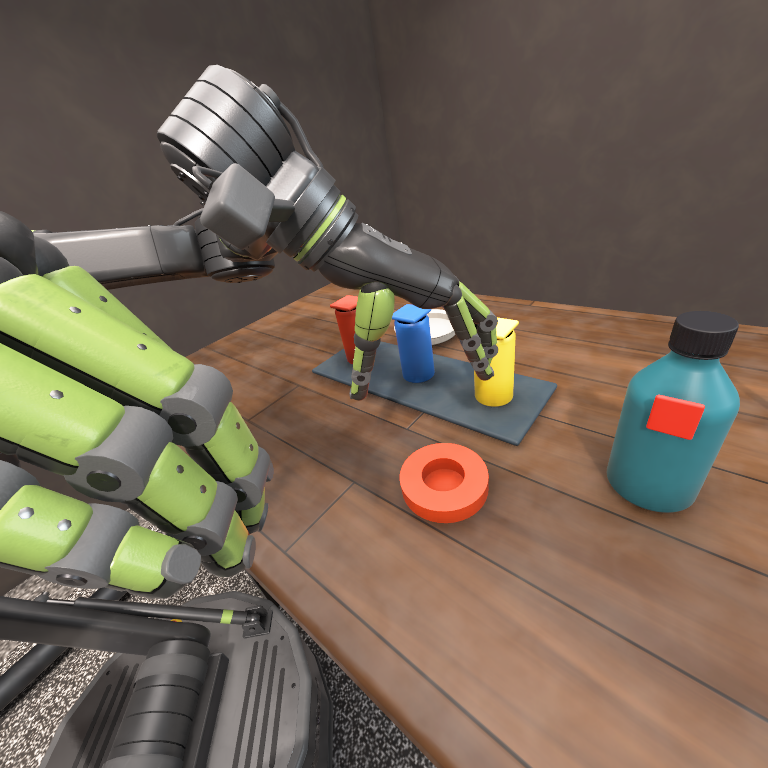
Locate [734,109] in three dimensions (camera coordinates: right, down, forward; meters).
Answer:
(1.197, -0.938, 1.242)

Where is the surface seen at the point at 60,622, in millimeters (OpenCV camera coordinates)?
(-574, 423, 645)

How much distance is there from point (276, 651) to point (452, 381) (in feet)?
2.271

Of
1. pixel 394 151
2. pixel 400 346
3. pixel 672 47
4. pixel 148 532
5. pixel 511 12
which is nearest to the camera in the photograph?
pixel 148 532

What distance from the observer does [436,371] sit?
1.805 feet

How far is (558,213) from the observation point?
5.711 feet

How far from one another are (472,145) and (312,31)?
869 mm

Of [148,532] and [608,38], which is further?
[608,38]

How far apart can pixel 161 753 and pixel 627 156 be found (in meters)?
2.218

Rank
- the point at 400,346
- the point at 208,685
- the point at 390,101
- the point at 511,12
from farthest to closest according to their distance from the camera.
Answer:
1. the point at 390,101
2. the point at 511,12
3. the point at 208,685
4. the point at 400,346

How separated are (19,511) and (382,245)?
0.239m

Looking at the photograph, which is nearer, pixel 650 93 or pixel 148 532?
pixel 148 532

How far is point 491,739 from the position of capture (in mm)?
222

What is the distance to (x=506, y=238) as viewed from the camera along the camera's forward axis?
1959 mm

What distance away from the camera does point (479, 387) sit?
1.491 feet

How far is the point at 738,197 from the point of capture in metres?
1.344

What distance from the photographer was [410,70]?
5.975ft

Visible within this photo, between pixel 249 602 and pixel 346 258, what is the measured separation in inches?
35.47

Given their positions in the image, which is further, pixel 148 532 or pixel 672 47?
pixel 672 47

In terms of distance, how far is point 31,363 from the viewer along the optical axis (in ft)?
0.236

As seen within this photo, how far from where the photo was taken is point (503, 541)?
323 mm

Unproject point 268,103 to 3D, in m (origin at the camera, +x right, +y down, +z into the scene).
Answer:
(-0.069, -0.168, 0.218)

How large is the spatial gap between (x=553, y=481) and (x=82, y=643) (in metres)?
0.897
